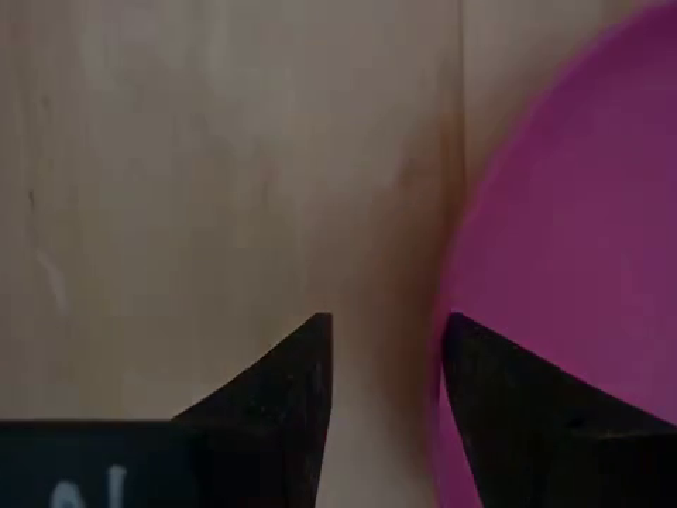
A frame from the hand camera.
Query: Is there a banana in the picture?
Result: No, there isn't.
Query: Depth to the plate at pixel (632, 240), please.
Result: 133mm
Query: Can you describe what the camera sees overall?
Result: The view looks down at a light wooden surface in dim light. A bright pink object with a curved edge, which looks like a plate, is partly in view on the right. Two dark gripper fingers reach in from the bottom.
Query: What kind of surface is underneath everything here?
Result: A light wooden surface.
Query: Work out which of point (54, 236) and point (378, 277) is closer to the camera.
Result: point (54, 236)
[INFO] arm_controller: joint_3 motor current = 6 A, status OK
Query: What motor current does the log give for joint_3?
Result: The log gives a motor current of 6 A for joint_3.
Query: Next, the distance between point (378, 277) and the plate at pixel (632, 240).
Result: 77mm
